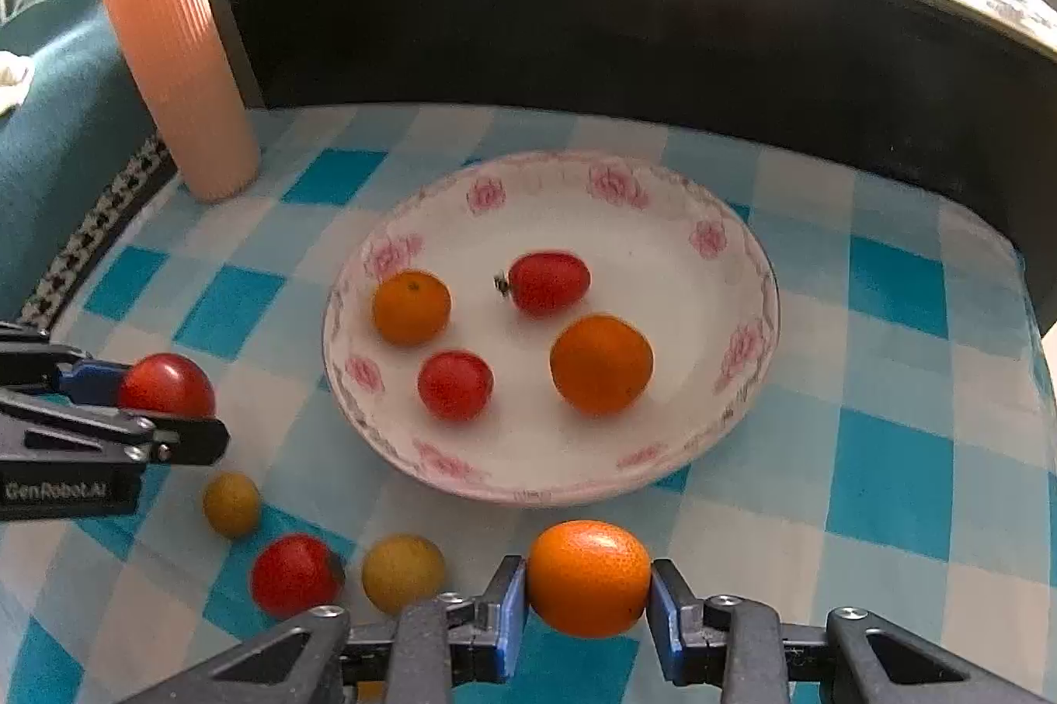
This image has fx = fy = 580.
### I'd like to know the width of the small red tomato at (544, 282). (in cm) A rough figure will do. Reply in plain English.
It's about 3 cm across.

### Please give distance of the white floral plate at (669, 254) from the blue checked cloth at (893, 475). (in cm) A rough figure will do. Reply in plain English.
It's about 14 cm.

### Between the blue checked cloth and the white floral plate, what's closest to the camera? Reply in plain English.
The blue checked cloth, by the look of it.

